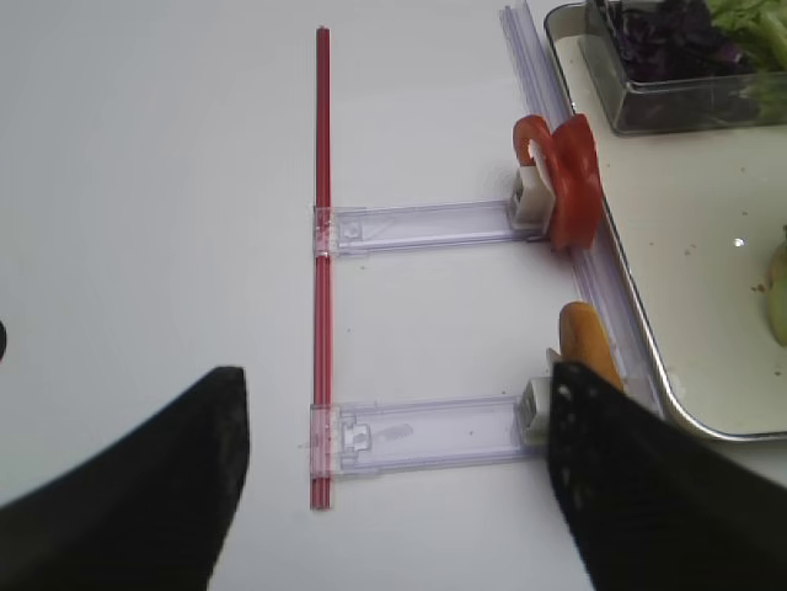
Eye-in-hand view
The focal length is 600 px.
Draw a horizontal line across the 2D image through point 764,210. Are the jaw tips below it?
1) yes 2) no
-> 1)
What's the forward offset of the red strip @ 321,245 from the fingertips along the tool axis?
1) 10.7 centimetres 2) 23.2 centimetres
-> 2)
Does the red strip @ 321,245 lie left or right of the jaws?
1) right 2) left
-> 2)
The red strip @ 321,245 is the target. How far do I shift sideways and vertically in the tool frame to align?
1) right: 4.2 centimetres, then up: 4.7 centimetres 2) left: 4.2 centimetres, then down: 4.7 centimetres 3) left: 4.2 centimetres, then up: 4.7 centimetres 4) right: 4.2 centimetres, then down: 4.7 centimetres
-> 2)
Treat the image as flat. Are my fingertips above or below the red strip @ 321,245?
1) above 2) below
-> 2)
